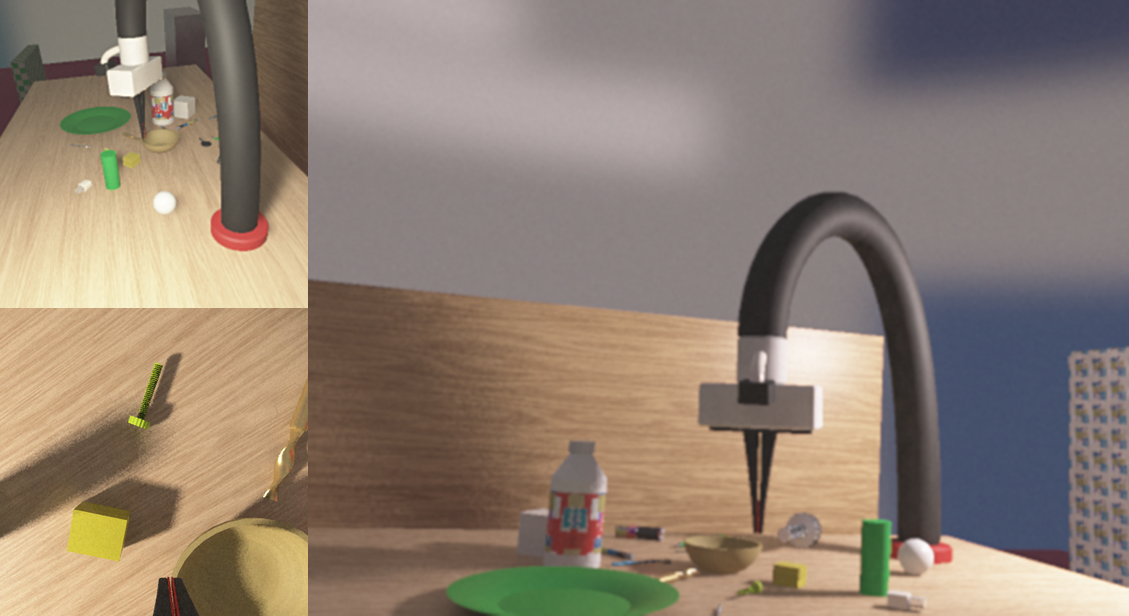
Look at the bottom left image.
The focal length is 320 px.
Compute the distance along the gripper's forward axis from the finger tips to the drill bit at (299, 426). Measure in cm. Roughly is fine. 3 cm
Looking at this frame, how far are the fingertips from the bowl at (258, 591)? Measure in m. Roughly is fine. 0.08 m
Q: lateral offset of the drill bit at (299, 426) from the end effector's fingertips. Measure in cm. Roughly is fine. 7 cm to the right
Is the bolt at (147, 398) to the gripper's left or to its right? left
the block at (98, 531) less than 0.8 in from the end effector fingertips no
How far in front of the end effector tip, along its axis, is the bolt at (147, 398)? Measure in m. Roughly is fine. 0.04 m
